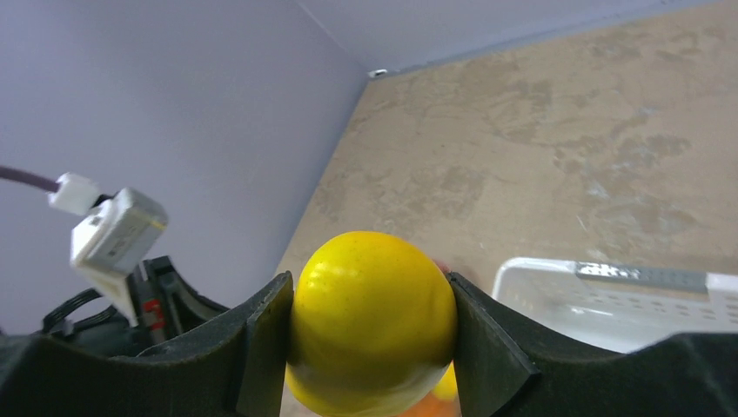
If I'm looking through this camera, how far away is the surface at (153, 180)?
About 62.7 centimeters

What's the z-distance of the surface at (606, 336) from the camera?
About 33.4 centimeters

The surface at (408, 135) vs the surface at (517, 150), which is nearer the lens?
The surface at (517, 150)

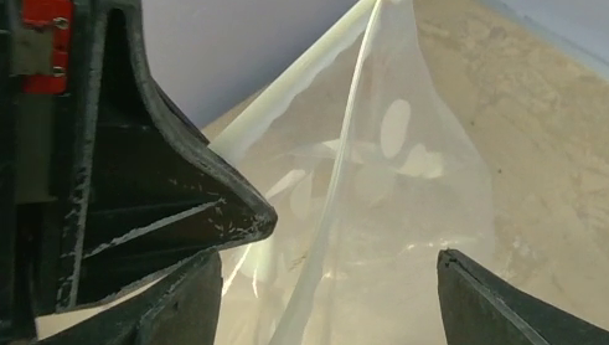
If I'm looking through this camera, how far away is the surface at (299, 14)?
About 70.6 centimeters

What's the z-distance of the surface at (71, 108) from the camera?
About 11.5 centimeters

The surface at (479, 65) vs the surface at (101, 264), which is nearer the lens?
The surface at (101, 264)

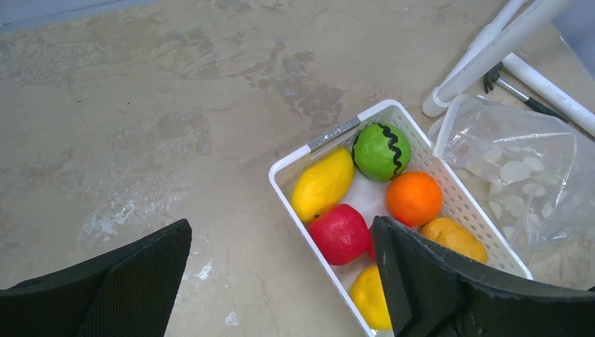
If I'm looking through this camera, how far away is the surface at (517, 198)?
About 41.0 centimeters

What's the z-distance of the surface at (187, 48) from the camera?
About 49.4 centimeters

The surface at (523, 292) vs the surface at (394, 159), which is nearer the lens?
The surface at (523, 292)

